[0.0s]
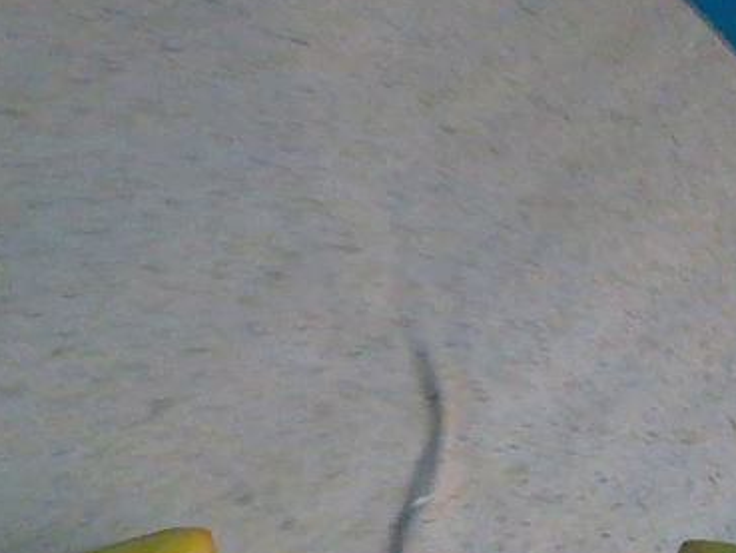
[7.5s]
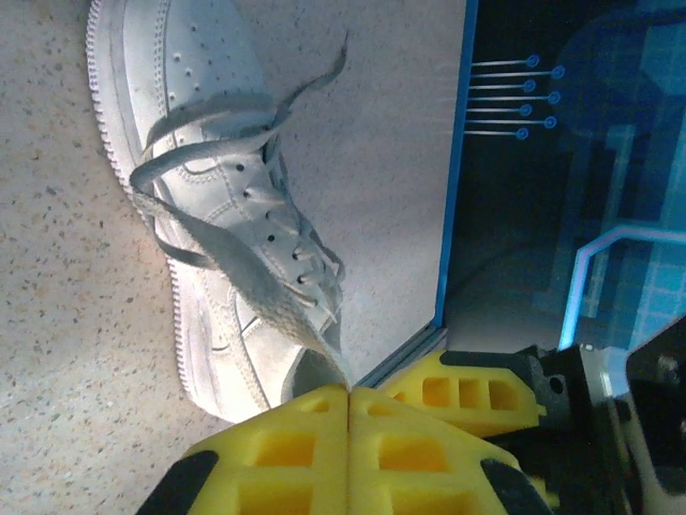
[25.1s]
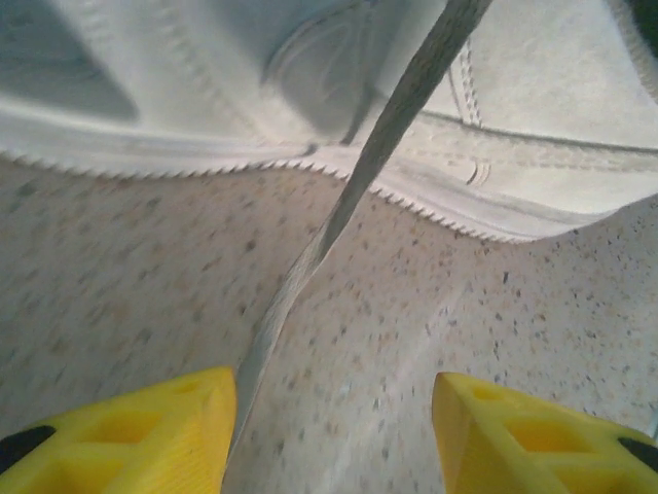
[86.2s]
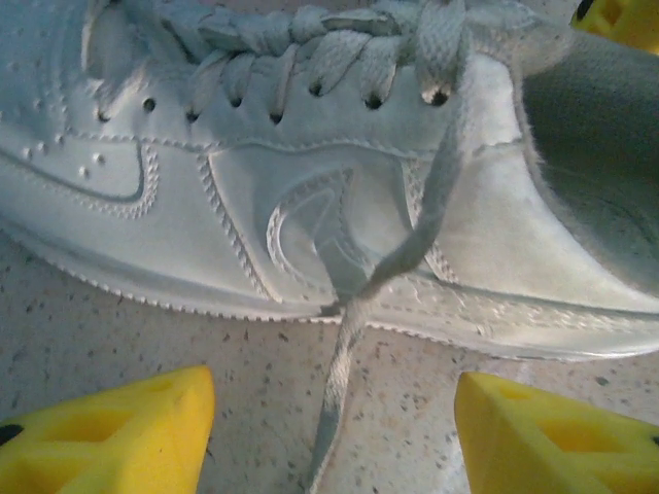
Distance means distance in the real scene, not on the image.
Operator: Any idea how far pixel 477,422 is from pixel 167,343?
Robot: Approx. 117 millimeters
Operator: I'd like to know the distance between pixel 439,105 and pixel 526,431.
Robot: Approx. 60 millimeters
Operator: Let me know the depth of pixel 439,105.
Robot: Approx. 78 millimeters
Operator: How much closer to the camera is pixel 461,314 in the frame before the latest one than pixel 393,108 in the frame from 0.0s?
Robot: 201 millimeters
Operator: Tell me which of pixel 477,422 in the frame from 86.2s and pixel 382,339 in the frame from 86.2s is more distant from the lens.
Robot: Pixel 382,339 in the frame from 86.2s
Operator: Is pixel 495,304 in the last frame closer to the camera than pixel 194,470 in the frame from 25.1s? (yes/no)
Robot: No
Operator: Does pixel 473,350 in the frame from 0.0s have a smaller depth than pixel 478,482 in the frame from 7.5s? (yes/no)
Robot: No
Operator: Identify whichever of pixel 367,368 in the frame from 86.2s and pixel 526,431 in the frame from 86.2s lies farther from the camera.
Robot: Pixel 367,368 in the frame from 86.2s
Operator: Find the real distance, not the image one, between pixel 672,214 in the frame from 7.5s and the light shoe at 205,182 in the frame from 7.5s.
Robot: Approx. 664 millimeters
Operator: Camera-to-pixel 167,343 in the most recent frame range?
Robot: Approx. 153 millimeters
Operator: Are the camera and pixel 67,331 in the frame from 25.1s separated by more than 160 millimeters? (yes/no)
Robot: No
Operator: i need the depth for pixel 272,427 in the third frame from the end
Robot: Approx. 72 millimeters
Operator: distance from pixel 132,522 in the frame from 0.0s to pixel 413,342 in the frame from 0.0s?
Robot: Approx. 125 millimeters
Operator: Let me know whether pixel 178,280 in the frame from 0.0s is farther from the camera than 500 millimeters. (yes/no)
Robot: No
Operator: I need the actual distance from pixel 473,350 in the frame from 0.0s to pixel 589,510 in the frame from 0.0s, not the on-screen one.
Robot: Approx. 81 millimeters
